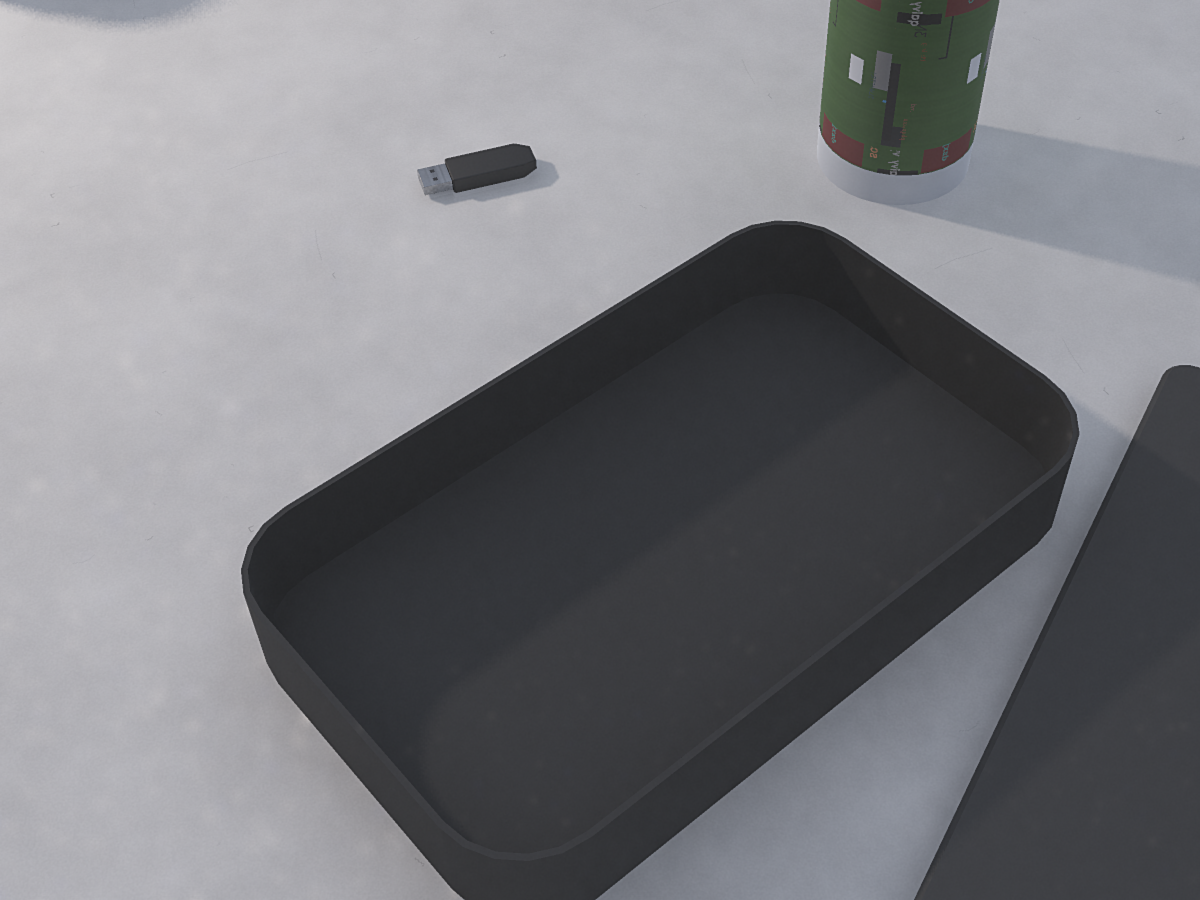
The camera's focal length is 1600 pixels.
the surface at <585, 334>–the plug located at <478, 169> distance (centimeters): 13
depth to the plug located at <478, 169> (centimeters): 65
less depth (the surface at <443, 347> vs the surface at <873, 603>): surface at <873, 603>
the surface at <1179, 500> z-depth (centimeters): 52
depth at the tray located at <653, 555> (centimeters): 52
